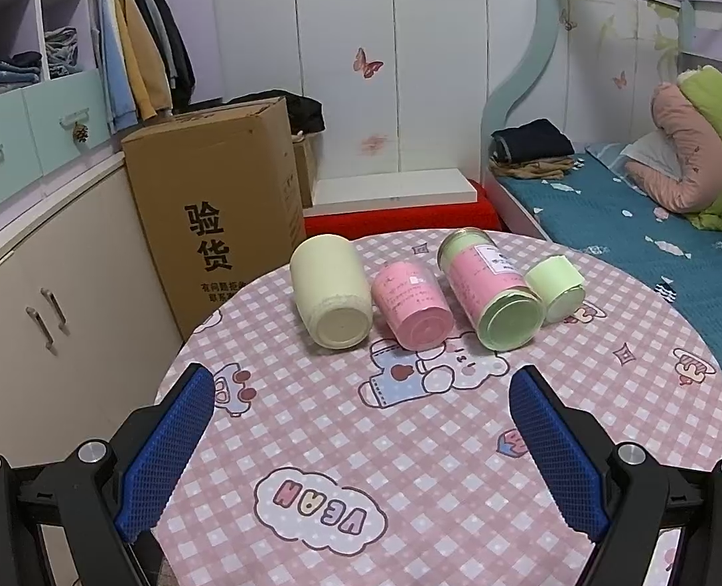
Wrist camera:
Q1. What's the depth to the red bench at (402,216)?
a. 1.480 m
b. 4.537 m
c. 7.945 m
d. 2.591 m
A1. a

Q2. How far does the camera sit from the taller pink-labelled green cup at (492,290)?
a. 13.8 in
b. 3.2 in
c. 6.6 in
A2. a

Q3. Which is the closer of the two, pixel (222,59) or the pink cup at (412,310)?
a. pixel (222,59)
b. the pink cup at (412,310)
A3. b

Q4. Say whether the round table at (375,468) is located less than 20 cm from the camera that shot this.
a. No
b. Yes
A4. a

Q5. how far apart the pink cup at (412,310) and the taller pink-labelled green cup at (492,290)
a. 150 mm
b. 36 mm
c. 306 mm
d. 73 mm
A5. d

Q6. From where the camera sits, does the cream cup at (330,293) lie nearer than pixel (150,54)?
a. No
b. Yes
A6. b

